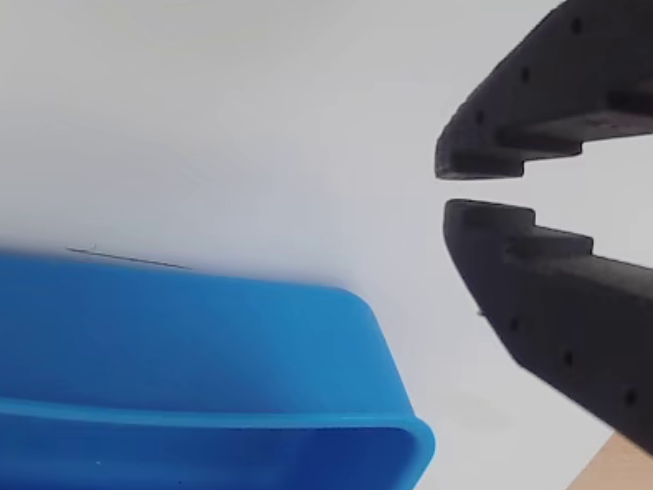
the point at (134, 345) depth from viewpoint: 256 millimetres
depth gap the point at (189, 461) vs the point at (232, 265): 53 millimetres
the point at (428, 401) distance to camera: 386 millimetres
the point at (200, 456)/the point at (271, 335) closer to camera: The point at (271, 335)
